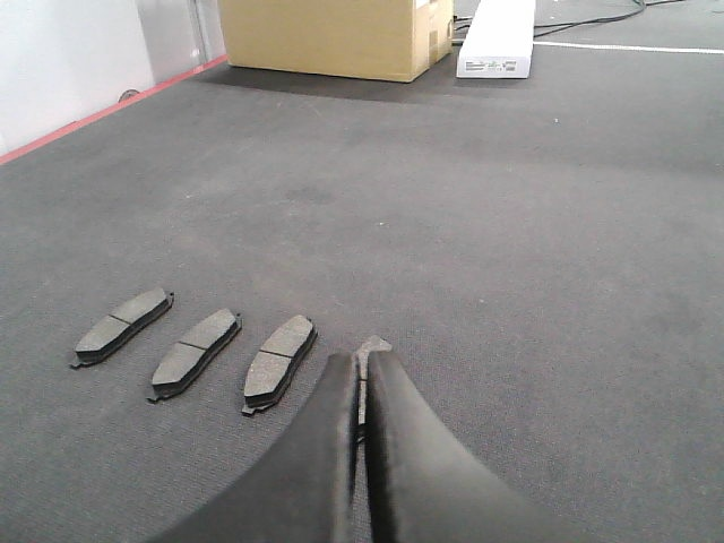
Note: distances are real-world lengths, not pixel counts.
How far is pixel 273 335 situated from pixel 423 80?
79.0cm

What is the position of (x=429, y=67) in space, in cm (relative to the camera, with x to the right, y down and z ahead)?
(14.7, -40.0, 120.3)

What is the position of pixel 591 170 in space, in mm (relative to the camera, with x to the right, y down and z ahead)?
(315, -114, 767)

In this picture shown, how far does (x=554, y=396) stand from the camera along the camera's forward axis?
44.4 centimetres

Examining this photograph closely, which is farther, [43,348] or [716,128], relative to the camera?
[716,128]

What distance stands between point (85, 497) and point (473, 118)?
79.0 cm

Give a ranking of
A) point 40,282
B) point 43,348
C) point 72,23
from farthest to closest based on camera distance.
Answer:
1. point 72,23
2. point 40,282
3. point 43,348

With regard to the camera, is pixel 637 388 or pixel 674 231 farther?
pixel 674 231

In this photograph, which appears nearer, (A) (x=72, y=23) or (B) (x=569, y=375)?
(B) (x=569, y=375)

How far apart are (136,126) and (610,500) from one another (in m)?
0.94

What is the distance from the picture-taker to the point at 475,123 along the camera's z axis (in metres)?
0.94

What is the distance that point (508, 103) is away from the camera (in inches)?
39.52

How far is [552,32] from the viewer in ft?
4.64

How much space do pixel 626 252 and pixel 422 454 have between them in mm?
586

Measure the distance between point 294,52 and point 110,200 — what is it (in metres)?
0.60

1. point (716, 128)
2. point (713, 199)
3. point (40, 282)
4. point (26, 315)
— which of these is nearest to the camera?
point (26, 315)

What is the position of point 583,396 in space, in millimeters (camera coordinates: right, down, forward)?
(175, 113, 443)

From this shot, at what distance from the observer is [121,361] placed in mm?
508

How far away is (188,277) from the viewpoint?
60.9 centimetres

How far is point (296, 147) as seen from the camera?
89.1 cm

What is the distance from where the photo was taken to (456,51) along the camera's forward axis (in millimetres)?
1306

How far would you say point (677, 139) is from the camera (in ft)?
2.74
